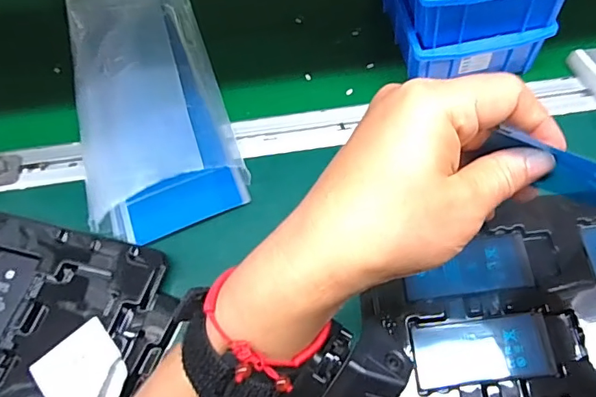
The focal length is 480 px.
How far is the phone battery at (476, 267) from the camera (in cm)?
37.8
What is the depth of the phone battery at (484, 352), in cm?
34.9
